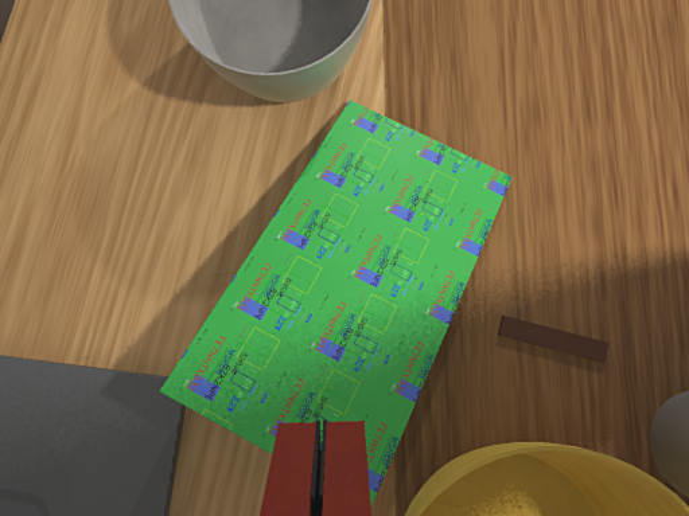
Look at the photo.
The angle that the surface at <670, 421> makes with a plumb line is 4°.
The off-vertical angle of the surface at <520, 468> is 90°.
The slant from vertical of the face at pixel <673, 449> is 3°.
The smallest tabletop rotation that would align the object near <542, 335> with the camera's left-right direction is 15°.
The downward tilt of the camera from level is 82°.
